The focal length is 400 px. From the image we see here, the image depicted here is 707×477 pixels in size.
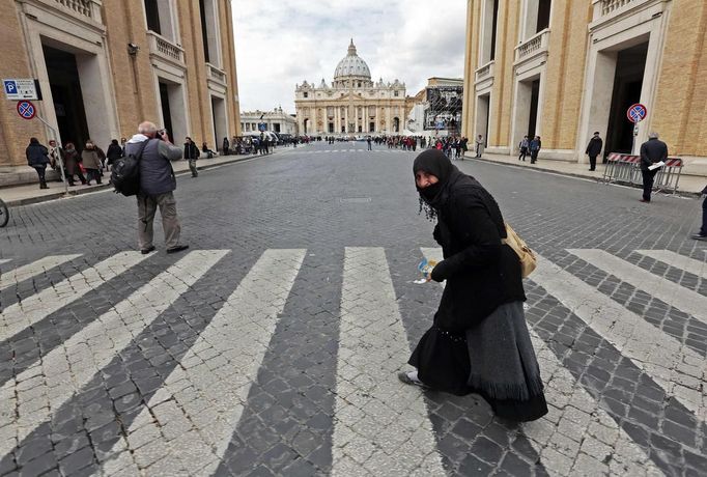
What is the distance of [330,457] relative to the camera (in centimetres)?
220

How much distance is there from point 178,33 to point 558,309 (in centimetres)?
2988

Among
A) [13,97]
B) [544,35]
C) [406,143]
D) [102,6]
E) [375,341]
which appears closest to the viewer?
[375,341]

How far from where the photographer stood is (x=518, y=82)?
2864 cm

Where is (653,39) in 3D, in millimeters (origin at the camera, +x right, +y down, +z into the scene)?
(12129, -8023, 16016)

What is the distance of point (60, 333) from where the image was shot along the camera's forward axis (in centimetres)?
363

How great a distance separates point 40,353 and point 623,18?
23178 mm

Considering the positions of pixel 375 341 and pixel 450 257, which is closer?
pixel 450 257

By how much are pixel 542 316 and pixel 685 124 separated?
16.0 metres

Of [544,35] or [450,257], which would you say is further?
[544,35]

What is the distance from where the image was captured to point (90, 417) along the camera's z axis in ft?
8.36

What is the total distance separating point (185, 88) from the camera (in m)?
27.0

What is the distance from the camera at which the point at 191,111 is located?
2772cm

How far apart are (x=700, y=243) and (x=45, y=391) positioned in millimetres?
8427

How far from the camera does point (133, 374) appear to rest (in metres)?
2.99

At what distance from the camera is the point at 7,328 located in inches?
148

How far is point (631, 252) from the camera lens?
5.73m

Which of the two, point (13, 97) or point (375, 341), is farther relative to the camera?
point (13, 97)

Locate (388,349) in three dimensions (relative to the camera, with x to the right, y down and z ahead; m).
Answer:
(0.29, 0.92, 3.27)

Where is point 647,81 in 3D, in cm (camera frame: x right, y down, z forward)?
(1211, -647, 1633)

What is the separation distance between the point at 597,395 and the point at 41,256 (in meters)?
7.18

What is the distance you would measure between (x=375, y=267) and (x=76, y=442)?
357 centimetres

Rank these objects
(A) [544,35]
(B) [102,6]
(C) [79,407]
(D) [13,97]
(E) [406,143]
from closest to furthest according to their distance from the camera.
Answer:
1. (C) [79,407]
2. (D) [13,97]
3. (B) [102,6]
4. (A) [544,35]
5. (E) [406,143]
